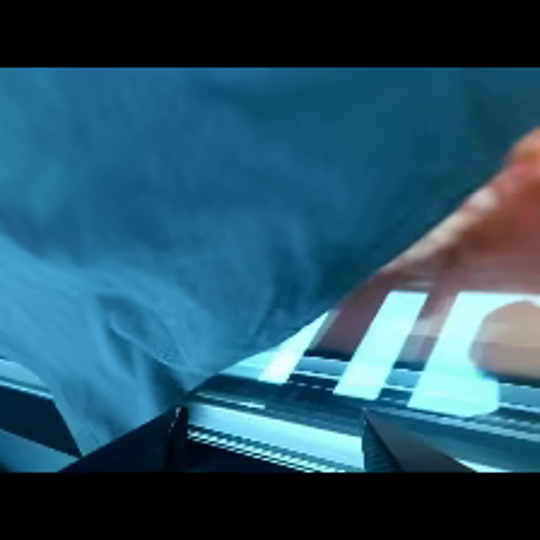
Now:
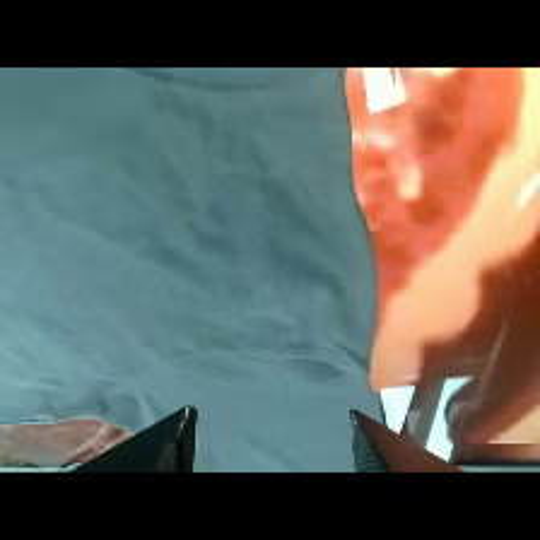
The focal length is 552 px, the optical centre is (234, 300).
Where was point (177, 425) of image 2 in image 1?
on the gripper
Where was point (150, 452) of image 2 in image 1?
on the gripper
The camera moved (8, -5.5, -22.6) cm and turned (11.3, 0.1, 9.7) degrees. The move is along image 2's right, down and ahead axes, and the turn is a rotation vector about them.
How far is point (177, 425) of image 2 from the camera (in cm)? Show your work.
Same point in image 1: it moves with the camera, so can't triangulate
Depth ≈ 17.3 cm
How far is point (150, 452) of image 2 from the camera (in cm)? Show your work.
Same point in image 1: it moves with the camera, so can't triangulate
Depth ≈ 15.0 cm
